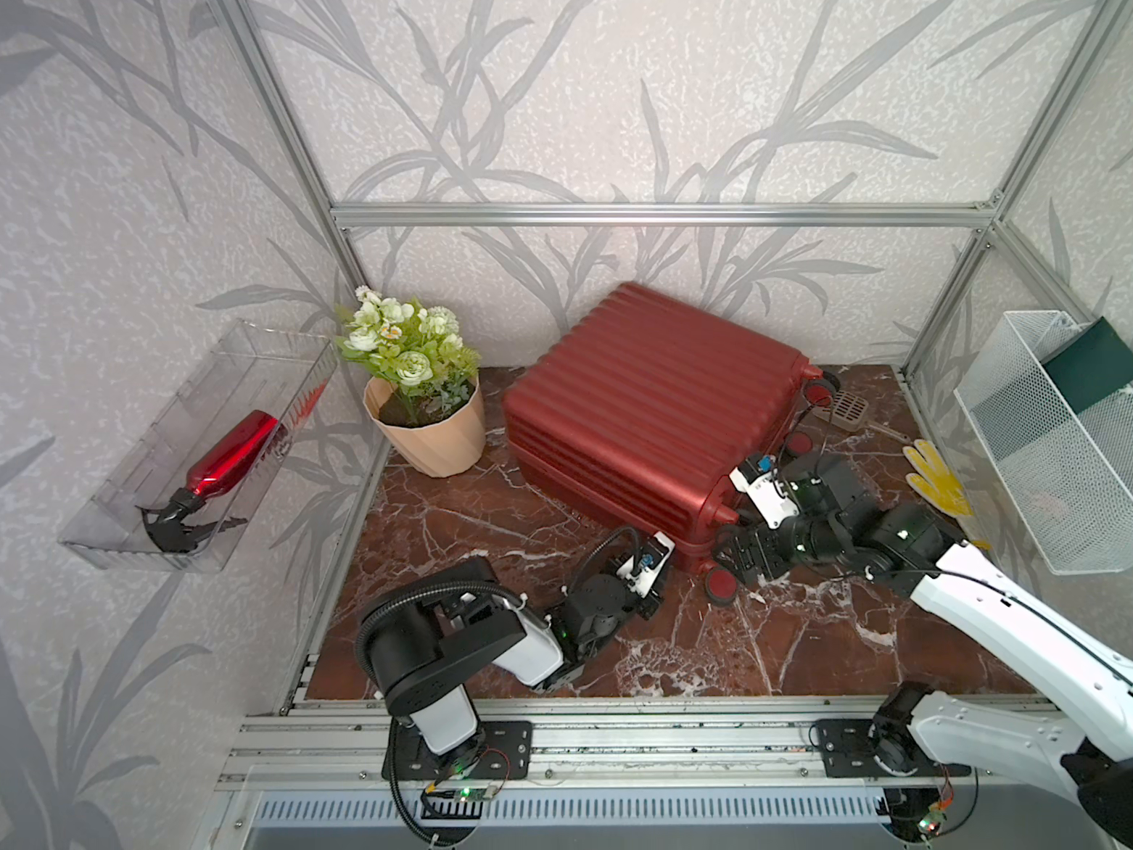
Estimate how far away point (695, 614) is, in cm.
87.9
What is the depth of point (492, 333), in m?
1.200
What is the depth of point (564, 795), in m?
0.722
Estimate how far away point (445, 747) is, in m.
0.618
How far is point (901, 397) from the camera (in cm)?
118.6
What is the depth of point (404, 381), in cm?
84.1
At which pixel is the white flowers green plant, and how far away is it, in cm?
(432, 368), 87.2 cm
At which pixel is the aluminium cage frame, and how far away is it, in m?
(553, 738), 0.770 m
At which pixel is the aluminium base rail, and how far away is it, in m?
(577, 746), 0.761 m
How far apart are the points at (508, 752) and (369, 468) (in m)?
0.649
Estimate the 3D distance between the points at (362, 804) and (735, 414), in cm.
74.8
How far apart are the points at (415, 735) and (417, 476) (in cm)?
45.7
